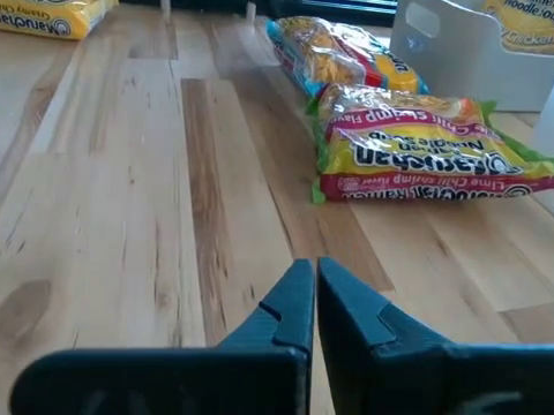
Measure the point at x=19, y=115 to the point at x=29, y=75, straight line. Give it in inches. 2.5 inches
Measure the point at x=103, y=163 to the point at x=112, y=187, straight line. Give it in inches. 0.9 inches
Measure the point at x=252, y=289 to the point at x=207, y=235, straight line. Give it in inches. 1.5 inches
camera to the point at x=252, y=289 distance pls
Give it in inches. 6.3 inches
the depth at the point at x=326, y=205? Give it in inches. 8.3 inches
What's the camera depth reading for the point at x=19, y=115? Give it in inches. 9.4 inches
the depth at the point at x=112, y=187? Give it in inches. 7.8 inches
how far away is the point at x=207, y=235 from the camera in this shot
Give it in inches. 7.2 inches
